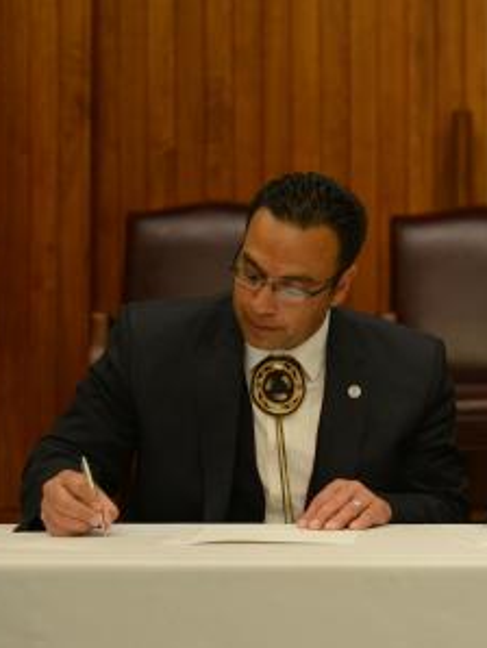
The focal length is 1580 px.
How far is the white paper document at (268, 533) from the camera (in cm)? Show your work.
Edges: (183, 537), (357, 536)
True size: about 23.5 cm
Size in the image = sqrt((357 - 183)^2 + (537 - 536)^2) = 174 px
Distance from the camera = focal length * true size / size in the image = 1580 * 23.5 / 174 = 213.4 cm
